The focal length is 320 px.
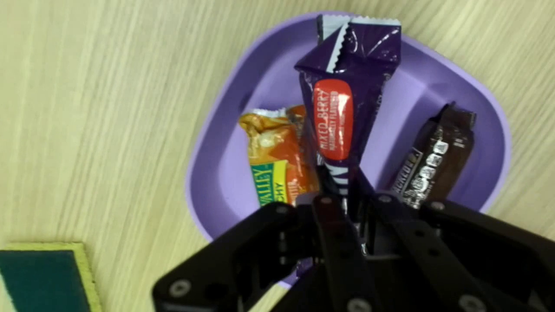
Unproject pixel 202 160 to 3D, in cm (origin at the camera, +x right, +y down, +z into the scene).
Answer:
(-5.3, 0.6, 21.5)

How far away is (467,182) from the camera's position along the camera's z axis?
214 millimetres

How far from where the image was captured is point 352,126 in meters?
0.139

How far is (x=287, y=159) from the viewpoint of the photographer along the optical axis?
0.201 metres

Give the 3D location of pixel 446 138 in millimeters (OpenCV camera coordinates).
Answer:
(99, -8, 189)

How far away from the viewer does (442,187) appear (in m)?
0.199

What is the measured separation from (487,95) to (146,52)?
214 millimetres

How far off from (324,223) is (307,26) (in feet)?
0.406

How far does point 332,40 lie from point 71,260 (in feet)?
0.887

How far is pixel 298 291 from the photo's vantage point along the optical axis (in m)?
0.083

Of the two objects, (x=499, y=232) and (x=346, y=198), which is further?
(x=346, y=198)

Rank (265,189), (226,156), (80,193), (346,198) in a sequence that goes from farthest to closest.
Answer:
(80,193)
(226,156)
(265,189)
(346,198)

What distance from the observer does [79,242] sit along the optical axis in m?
0.273

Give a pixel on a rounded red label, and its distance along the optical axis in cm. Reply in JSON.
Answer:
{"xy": [333, 118], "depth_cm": 13.9}

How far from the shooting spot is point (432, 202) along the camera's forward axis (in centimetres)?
12.2

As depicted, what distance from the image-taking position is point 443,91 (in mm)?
202

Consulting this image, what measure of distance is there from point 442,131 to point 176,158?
184 millimetres

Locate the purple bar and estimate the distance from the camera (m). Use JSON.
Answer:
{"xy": [364, 95], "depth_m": 0.135}

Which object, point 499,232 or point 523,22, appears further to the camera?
point 523,22

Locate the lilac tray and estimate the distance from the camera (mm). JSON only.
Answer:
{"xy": [217, 151], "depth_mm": 228}
